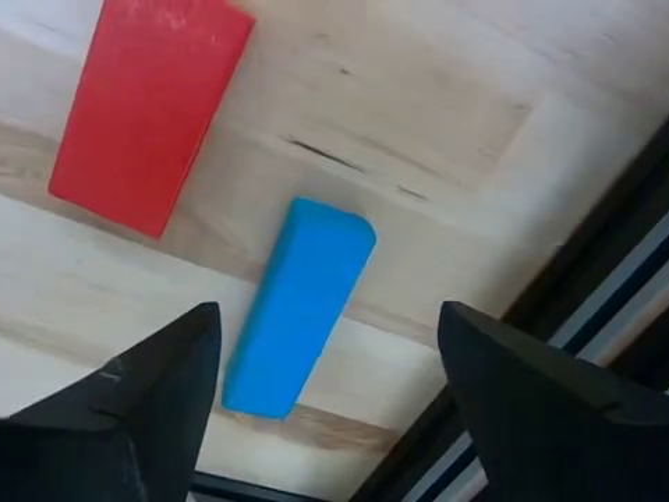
**I need the actual distance from the spot at pixel (505, 42) to the spot at pixel (639, 87), not the on-screen one. Report lengths in millimeters. Roughly is fine. Digits only.**
40

**How far back from the lens is the spot at pixel (119, 67), in millimeters? Roughly is fine. Digits only.**
92

**distance camera the spot at pixel (459, 424)
Report lengths in millimeters. Roughly is fine. Digits only.**
168

**Between the spot at pixel (459, 424) and the spot at pixel (517, 166), how far is it, in millimeters? Roughly is fine. Digits only.**
94

**What's the camera's distance to the spot at pixel (517, 166), in millimeters? Roughly is fine. Digits only.**
133

**How much distance separates the camera from the spot at pixel (205, 336), in millimeters? Roughly is fine. Digits only.**
87

